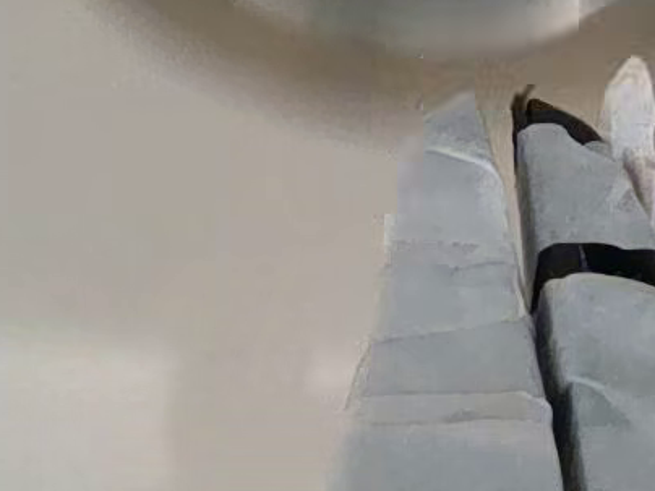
Prompt: what is distance between the surface at 94,162 and the surface at 313,68
Give it in inches. A rough figure will do.
Response: 3 in

Prompt: What's the z-distance of the surface at 153,156 from the camera in inches? A rough figure will do.
Response: 13 in

Prompt: In this photo, does the surface at 375,117 lie less than 30 in from the point the shot was taken from?
Response: yes

Prompt: Distance, the surface at 75,109 to the surface at 153,156 in inches? A rough figure will do.
Response: 1 in

Prompt: Compute the depth of the surface at 75,109 in camera coordinates. Give it in inches. A rough figure will do.
Response: 13 in

Prompt: How distant is the surface at 375,117 from the surface at 560,23 in inches? A rough figure will do.
Response: 3 in

Prompt: distance camera the surface at 313,68
Give it in inches. A rough figure will do.
Response: 14 in

